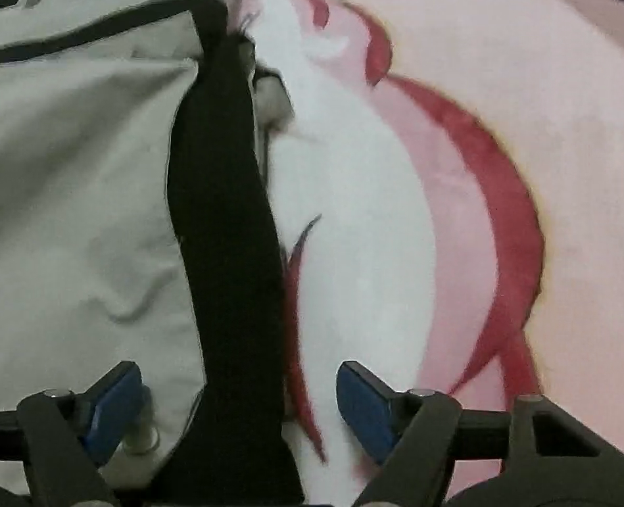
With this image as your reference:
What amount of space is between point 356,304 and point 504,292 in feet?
0.211

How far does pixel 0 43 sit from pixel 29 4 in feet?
0.433

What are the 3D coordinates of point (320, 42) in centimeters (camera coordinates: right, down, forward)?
(1.0, -16.1, 35.3)

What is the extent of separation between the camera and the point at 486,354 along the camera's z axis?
17.5 centimetres

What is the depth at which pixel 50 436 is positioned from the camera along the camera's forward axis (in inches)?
2.73

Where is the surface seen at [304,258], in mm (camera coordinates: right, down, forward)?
(-3, 2, 205)

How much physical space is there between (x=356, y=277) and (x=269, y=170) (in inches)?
3.11

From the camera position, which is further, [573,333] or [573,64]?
[573,64]

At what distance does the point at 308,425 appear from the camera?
0.482 feet

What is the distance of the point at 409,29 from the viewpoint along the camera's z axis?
377mm

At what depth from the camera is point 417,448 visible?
76mm

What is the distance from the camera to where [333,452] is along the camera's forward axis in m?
0.143

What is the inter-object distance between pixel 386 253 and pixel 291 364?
0.069m

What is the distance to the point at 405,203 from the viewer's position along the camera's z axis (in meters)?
0.230

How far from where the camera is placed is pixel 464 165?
25.2 centimetres

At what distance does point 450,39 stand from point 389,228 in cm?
23.4

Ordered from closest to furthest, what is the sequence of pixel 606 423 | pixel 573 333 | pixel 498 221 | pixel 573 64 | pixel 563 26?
pixel 606 423 < pixel 573 333 < pixel 498 221 < pixel 573 64 < pixel 563 26

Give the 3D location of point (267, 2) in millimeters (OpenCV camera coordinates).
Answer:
(-35, -235, 415)

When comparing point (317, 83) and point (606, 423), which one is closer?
point (606, 423)

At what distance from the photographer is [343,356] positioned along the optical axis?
173mm

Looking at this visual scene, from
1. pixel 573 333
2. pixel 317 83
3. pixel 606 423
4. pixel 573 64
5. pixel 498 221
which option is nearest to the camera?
pixel 606 423

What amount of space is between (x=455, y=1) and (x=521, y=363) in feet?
1.306

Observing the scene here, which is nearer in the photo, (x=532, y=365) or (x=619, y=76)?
(x=532, y=365)
